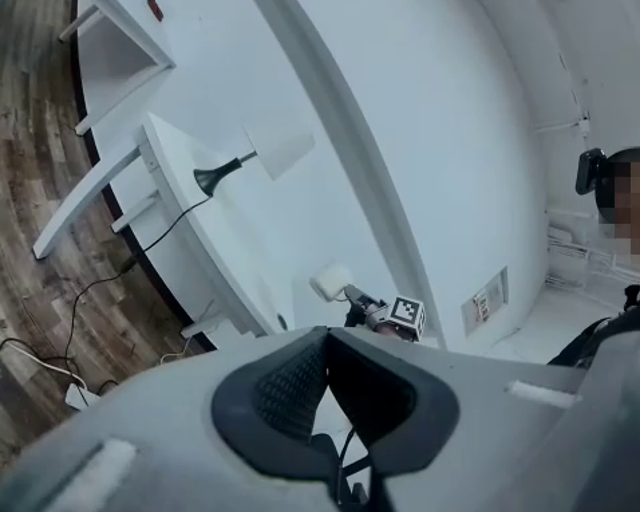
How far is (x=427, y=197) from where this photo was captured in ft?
3.21

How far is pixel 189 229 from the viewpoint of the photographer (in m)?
0.42

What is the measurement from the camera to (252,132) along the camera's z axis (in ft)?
1.44

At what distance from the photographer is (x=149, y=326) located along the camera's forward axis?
0.84 metres

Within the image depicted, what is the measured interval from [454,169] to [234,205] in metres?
1.18

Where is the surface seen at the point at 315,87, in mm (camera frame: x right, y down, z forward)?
(-27, -876, 849)

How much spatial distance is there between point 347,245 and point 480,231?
2.967 ft

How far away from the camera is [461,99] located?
85.2 centimetres

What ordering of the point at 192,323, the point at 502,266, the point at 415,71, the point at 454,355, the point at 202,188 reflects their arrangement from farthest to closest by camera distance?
the point at 502,266
the point at 192,323
the point at 415,71
the point at 202,188
the point at 454,355

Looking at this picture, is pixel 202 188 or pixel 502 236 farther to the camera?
pixel 502 236

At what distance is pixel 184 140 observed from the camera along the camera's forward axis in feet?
1.65

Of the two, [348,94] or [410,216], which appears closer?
[348,94]

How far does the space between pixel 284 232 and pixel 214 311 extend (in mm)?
603

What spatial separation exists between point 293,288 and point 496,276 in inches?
60.41

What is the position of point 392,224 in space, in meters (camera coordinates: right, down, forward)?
(0.427, -0.178, 1.135)

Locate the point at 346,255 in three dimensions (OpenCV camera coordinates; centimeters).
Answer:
(14.7, -0.3, 114.1)

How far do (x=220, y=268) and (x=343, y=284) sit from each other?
0.31 metres

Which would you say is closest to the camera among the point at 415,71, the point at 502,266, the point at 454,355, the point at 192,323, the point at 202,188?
the point at 454,355

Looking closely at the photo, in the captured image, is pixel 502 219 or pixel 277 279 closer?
pixel 277 279

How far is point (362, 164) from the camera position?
3.319 feet

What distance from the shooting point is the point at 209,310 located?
1075 millimetres

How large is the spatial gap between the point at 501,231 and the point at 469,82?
1057 millimetres

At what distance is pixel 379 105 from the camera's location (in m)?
0.79
